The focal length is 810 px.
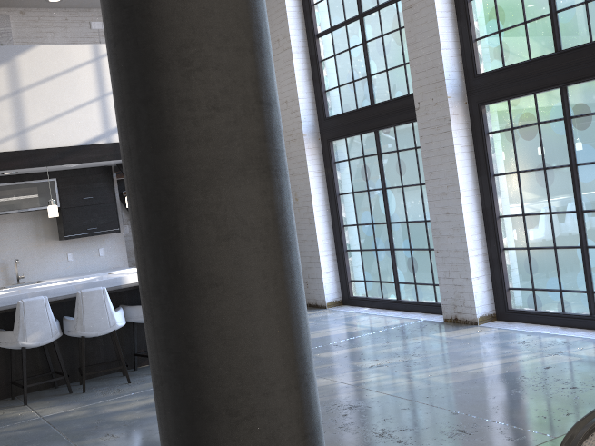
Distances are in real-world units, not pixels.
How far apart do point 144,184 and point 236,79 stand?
422mm

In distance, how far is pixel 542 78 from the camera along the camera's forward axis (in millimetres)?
7201

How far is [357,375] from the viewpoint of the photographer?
670 centimetres

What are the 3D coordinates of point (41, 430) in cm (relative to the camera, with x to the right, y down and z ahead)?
(-199, 161, 647)

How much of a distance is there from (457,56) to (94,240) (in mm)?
5748

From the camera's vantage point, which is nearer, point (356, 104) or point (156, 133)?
point (156, 133)

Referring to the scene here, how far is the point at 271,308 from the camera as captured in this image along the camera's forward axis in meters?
2.47

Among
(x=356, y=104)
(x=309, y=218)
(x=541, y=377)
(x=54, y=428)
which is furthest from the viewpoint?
(x=309, y=218)

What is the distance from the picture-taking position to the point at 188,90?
239cm

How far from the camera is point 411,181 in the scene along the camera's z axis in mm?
9269

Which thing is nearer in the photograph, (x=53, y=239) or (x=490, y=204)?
(x=490, y=204)

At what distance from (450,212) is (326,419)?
3.33 meters

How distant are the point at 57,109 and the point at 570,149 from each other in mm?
5315

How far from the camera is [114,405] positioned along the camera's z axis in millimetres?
6937

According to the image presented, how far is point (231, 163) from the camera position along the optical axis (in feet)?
7.94

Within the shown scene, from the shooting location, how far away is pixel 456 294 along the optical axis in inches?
328

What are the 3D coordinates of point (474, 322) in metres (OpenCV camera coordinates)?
(1.80, 1.01, 8.13)

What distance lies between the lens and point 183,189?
7.90ft

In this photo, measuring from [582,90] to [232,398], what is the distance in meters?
5.49

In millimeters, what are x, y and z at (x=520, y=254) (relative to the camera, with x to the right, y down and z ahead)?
(2210, 316, 7861)

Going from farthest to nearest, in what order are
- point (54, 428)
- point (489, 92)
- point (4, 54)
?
point (4, 54), point (489, 92), point (54, 428)

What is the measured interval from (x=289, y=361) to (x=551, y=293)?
5632 millimetres

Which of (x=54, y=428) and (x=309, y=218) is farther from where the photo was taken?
(x=309, y=218)
